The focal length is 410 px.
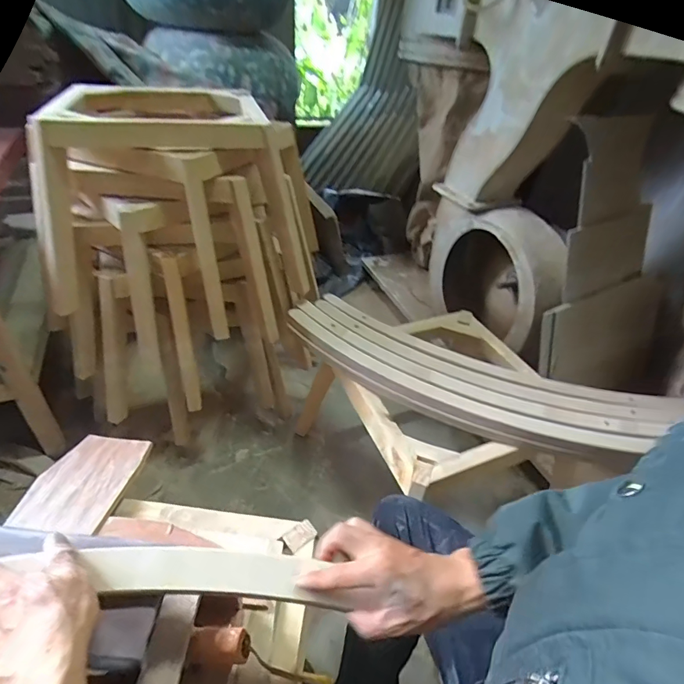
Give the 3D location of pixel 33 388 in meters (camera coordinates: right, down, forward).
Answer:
(-0.781, 0.118, 1.042)

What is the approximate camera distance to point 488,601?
0.370m

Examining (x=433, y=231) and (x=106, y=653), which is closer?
(x=106, y=653)

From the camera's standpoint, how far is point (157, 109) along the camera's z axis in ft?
3.750

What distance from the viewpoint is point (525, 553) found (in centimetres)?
37.2

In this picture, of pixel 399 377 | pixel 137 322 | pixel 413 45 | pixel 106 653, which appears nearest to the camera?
pixel 106 653

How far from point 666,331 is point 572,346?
1.316 ft

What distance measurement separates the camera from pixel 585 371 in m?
1.375

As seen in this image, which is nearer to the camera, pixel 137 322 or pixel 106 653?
pixel 106 653

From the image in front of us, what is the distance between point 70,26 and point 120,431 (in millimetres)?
1529

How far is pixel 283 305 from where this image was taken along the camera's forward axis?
109.9 centimetres

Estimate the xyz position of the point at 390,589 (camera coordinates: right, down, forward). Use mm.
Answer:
(45, 228, 379)

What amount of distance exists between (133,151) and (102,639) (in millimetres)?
836

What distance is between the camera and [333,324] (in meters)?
1.039

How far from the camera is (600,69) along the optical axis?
106.6cm

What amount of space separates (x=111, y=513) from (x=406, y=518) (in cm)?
46.7

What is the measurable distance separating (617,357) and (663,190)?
580mm

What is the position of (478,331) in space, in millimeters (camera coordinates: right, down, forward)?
(385, -30, 1164)

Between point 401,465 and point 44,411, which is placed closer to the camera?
point 401,465

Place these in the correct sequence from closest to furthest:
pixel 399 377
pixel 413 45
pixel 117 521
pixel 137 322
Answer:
pixel 117 521 < pixel 399 377 < pixel 137 322 < pixel 413 45

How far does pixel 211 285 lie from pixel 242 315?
174 millimetres

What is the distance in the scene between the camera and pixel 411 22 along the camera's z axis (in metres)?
1.483

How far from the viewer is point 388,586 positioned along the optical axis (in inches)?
15.04
